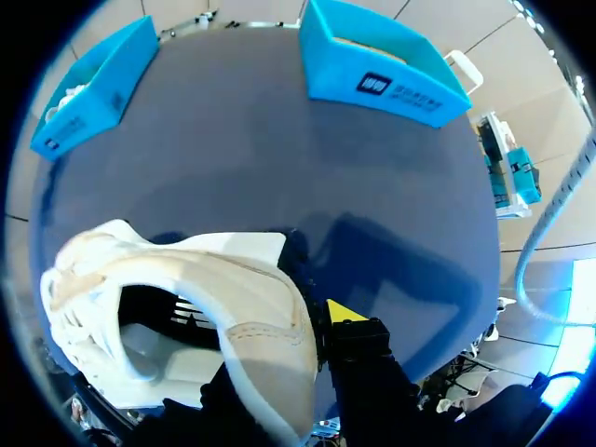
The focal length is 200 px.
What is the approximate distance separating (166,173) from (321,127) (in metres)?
0.273

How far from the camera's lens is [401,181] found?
1.121ft

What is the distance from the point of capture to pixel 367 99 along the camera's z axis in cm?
31.5

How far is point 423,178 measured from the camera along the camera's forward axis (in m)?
0.360

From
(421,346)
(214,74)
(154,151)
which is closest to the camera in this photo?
(154,151)

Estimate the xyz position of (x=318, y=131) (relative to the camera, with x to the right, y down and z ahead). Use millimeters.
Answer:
(12, -167, 307)

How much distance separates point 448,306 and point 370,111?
0.474 metres

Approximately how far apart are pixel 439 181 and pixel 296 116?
340 millimetres

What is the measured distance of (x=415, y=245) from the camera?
0.336m

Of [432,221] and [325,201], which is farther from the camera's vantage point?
[432,221]

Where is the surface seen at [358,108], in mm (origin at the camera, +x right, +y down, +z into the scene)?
(98, -246, 337)

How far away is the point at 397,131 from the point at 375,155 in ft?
0.335

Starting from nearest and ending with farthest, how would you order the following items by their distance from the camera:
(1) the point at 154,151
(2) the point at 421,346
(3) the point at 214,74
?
(1) the point at 154,151 → (3) the point at 214,74 → (2) the point at 421,346

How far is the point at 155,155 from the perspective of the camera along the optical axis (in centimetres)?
23.3

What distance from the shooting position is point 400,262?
1.061 feet

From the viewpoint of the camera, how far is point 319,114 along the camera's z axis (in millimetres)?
313

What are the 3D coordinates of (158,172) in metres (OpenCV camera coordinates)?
(-0.243, -0.090, 0.234)

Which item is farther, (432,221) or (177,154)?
(432,221)

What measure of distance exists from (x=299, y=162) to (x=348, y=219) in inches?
4.65

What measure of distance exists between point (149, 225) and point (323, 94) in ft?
1.222

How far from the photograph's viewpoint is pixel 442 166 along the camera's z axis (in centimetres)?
38.6

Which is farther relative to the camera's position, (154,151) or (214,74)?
(214,74)

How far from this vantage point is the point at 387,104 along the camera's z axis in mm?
328
